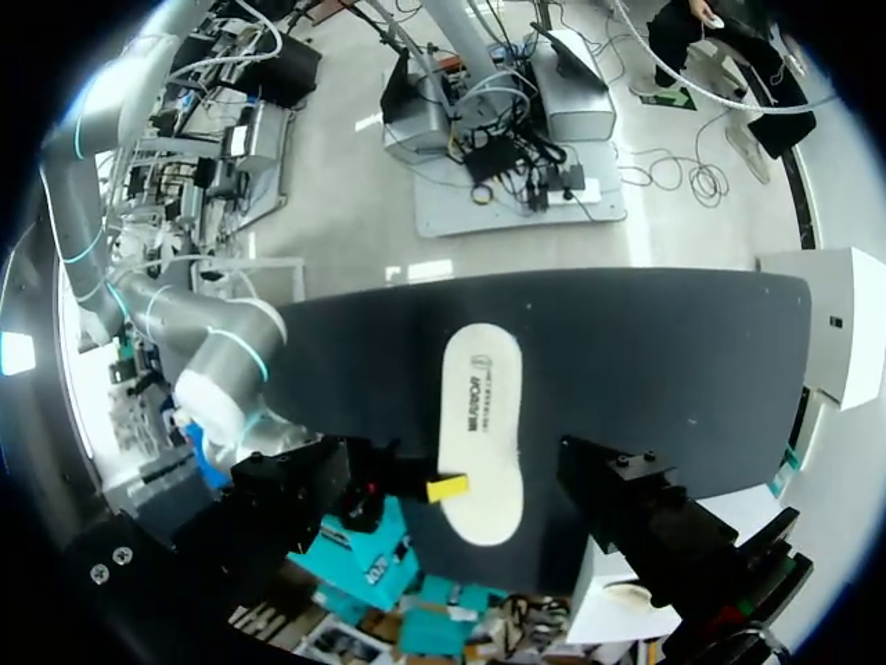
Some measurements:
Looking at the insole, how wide is it? Reply in plain English.
A grasp on the insole requires a jaw opening of about 6.8 cm.
